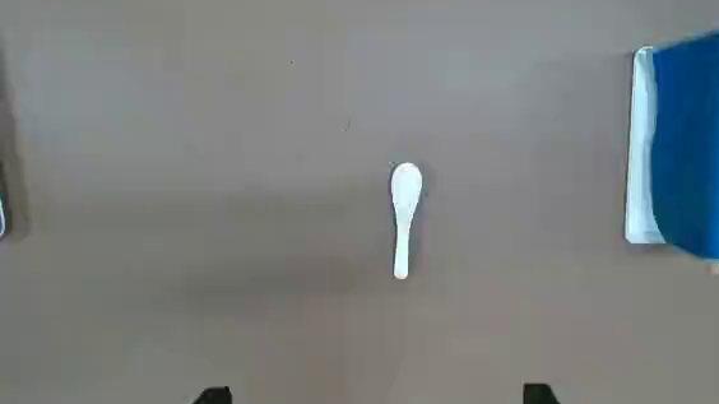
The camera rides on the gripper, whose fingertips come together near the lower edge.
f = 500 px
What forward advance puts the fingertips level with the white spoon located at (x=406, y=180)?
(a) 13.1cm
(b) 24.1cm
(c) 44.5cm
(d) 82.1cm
c
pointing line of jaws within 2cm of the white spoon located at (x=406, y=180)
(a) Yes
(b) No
b
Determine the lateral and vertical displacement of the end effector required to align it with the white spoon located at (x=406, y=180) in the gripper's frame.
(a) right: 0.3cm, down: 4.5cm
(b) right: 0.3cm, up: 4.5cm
b
